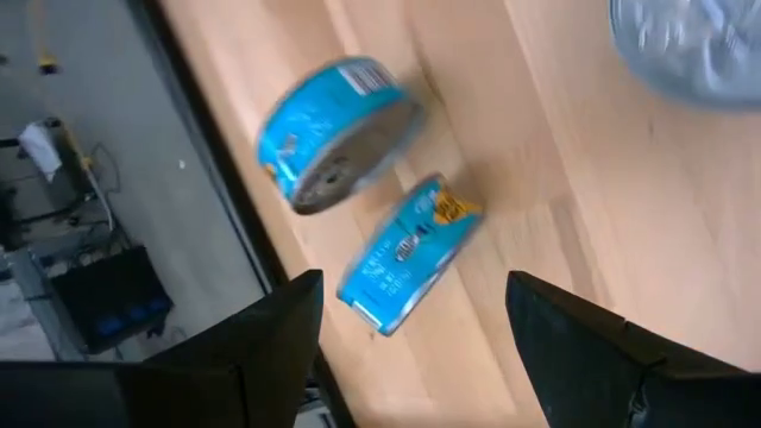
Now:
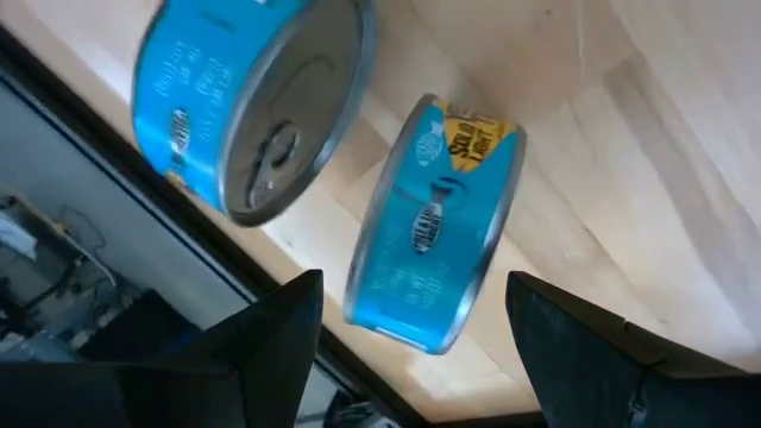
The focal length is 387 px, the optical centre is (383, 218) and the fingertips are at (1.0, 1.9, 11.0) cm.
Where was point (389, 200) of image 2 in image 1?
[391, 225]
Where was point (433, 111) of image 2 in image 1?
[434, 183]
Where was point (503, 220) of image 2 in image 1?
[451, 257]
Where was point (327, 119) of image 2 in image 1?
[371, 164]
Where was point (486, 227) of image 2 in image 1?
[440, 258]
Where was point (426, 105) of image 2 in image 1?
[432, 178]
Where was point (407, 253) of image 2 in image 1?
[390, 258]
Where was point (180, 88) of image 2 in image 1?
[300, 124]
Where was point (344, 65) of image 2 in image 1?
[393, 135]
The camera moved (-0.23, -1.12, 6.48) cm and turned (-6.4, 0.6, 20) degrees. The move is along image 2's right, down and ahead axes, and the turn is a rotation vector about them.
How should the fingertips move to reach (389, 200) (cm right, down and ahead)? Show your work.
Same point in image 1: (391, 225)
Lens distortion: small
With the camera's turn undone = (391, 225) rotated by (6.4, -0.6, -20) degrees = (381, 180)
Disparity in y = 180 - 200 = -20 px
Pixels from centre = 180 - 218 = -38 px
Depth = (focal length * move down - pixels from centre * move ahead) / disparity = (387 * (-1.12) - (-38) * 6.48) / (-20) = (-433.44 - (-246.24)) / (-20) = -187.2 / (-20) = 9.4 cm
Right of the camera = (x - centre x) * depth / focal length = (389 - 383) * 9.4 / 387 = 0.1 cm
Down from the camera = (y - centre y) * depth / focal length = (200 - 218) * 9.4 / 387 = -0.4 cm
Offset = (right, down, depth) - fingertips = (0.1, -0.4, 9.4) - (1.0, 1.9, 11.0) = (-0.9, -2.3, -1.6) cm
Between the fingers? no
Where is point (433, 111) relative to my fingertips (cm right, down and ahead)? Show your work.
Same point in image 1: (434, 183)
Lens distortion: small
With the camera's turn undone = (434, 183) rotated by (6.4, -0.6, -20) degrees = (408, 125)
Disparity in x = 408 - 433 = -25 px
Pixels from centre = 408 - 383 = 25 px
Depth = (focal length * move right - pixels from centre * move ahead) / disparity = (387 * (-0.23) - 25 * 6.48) / (-25) = (-89.01 - 162) / (-25) = -251.01 / (-25) = 10.0 cm
Right of the camera = (x - centre x) * depth / focal length = (433 - 383) * 10.0 / 387 = 1.3 cm
Down from the camera = (y - centre y) * depth / focal length = (111 - 218) * 10.0 / 387 = -2.8 cm
Offset = (right, down, depth) - fingertips = (1.3, -2.8, 10.0) - (1.0, 1.9, 11.0) = (0.3, -4.7, -1.0) cm
Between the fingers? no
